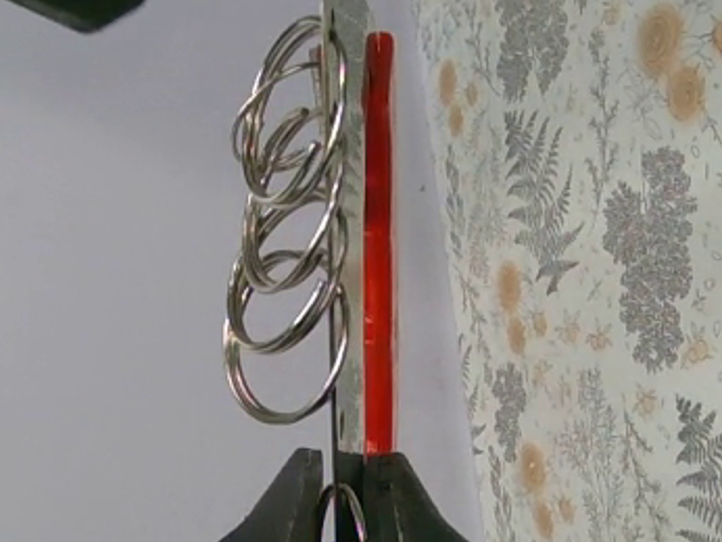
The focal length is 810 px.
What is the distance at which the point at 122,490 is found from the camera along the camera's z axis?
2.208ft

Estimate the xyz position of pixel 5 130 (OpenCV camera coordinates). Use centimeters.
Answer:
(-31.4, -12.3, 73.0)

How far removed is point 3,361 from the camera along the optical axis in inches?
26.58

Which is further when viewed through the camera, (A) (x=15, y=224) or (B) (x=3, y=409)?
(A) (x=15, y=224)

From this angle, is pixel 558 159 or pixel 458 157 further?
pixel 458 157

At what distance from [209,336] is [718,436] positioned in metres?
0.447

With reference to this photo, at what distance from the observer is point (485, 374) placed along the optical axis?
0.707m

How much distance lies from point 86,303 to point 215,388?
0.135 metres

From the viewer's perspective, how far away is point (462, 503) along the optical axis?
75.4 centimetres

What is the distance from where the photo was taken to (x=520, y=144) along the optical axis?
63.9 centimetres

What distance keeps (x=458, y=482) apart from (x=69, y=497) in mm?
351

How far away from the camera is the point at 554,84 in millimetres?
590

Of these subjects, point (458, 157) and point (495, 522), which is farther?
point (458, 157)

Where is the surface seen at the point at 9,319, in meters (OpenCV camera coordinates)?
(-0.299, 0.042, 0.686)

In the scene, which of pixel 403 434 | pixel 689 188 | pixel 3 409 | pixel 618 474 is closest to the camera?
pixel 689 188

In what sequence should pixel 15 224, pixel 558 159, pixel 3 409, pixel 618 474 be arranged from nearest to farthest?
pixel 618 474
pixel 558 159
pixel 3 409
pixel 15 224

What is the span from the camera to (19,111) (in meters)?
0.738

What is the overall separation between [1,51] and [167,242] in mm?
226

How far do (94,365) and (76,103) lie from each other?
0.242 m

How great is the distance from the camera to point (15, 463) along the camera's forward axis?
0.655m

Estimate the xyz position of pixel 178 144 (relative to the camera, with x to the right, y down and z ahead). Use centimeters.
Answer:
(-17.0, -11.6, 77.2)

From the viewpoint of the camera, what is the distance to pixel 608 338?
531 mm

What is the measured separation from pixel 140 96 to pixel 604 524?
1.811ft
